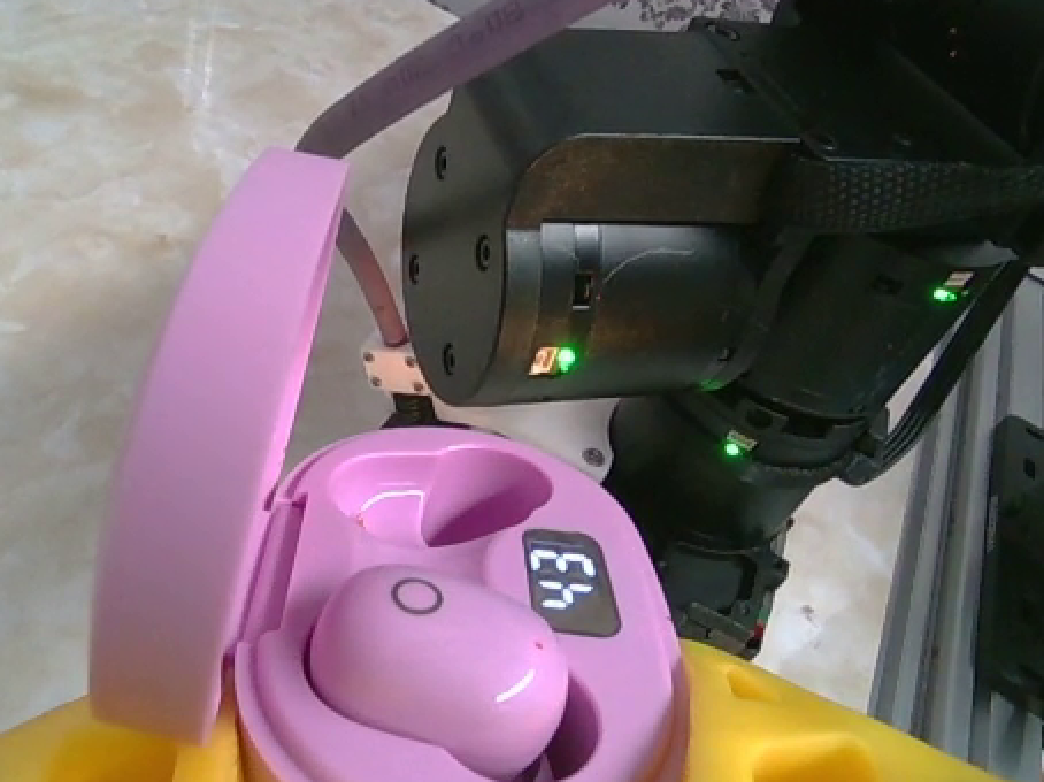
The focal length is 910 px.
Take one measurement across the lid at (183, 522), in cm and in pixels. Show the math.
Real size ≈ 4.7 cm
Opposite edges: (130, 723), (283, 152)
Size in pixels = √((283 - 130)² + (723 - 152)²) = 591 px
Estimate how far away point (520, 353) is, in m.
0.159
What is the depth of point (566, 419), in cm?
27.8
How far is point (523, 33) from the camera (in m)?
0.119
